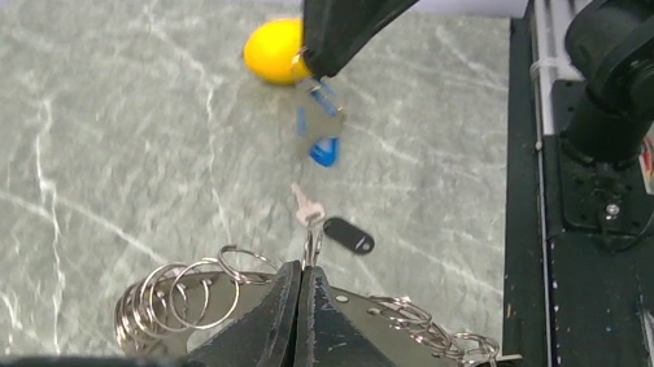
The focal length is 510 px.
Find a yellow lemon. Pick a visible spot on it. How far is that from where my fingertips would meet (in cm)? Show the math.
Where the fingertips would meet: pixel (305, 277), depth: about 14.9 cm
Yellow lemon: pixel (273, 46), depth: about 53.4 cm
Forward = object depth - fingertip depth = 53.4 - 14.9 = 38.5 cm
Right of the fingertips: about -4.9 cm
Down from the fingertips: about -19.8 cm
Total distance = sqrt(forward^2 + right^2 + down^2) = sqrt(38.5^2 + (-4.9)^2 + (-19.8)^2) = 43.6 cm
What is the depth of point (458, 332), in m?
0.372
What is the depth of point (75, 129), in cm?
54.3
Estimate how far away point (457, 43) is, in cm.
60.3
